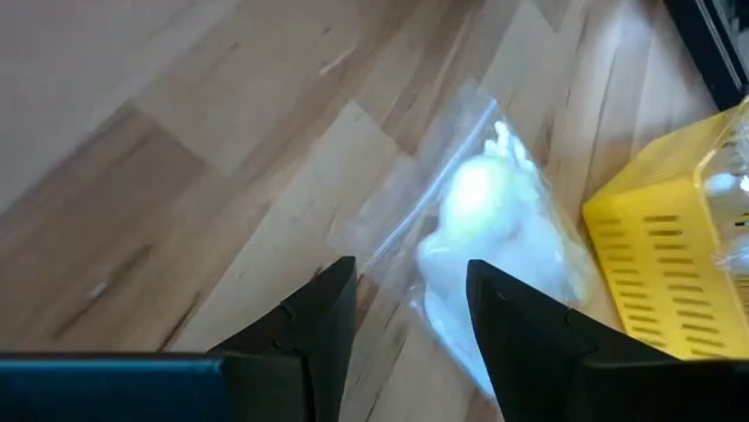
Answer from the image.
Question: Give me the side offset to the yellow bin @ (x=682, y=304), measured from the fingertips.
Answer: Right by 0.134 m

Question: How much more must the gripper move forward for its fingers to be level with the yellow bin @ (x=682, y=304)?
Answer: ~0.056 m

